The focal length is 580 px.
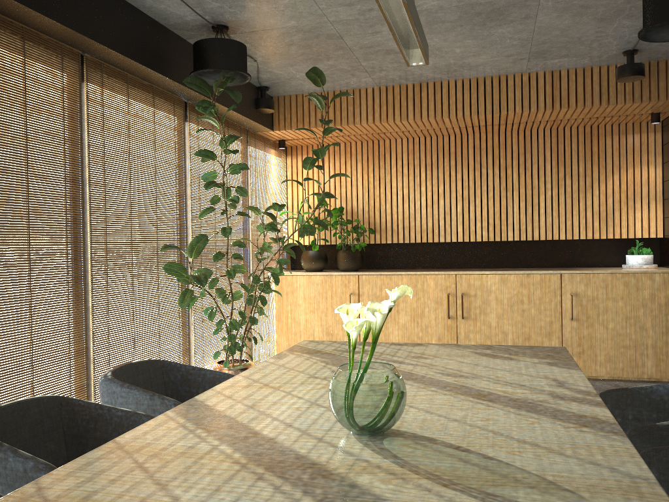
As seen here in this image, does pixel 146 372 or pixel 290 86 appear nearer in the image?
pixel 146 372

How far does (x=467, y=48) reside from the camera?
5.58 meters

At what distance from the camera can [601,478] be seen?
1703mm

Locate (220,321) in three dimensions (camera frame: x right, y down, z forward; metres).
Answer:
(-1.12, 0.69, 5.72)

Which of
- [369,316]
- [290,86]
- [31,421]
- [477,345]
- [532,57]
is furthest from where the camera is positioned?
[290,86]

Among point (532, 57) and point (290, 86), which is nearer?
point (532, 57)

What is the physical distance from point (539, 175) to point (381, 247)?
231 centimetres

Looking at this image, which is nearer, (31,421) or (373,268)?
(31,421)

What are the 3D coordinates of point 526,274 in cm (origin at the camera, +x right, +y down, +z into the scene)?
(230, 28, 696)

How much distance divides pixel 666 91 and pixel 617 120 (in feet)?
3.11

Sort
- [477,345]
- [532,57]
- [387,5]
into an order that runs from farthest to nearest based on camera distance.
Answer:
1. [532,57]
2. [477,345]
3. [387,5]

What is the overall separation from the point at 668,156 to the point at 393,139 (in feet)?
11.0

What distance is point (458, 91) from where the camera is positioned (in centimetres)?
661

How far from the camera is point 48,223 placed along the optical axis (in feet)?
12.7

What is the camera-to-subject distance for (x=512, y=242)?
776 centimetres

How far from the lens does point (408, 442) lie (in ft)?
6.69

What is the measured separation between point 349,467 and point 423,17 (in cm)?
402

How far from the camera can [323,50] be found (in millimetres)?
5552

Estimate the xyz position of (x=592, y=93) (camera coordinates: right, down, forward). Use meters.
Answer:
(2.80, -1.71, 6.28)

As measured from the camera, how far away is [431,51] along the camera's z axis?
5.64 meters

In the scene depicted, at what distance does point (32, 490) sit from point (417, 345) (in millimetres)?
2706

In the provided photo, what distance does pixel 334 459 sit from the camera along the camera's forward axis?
74.7 inches

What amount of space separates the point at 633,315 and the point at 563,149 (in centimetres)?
222
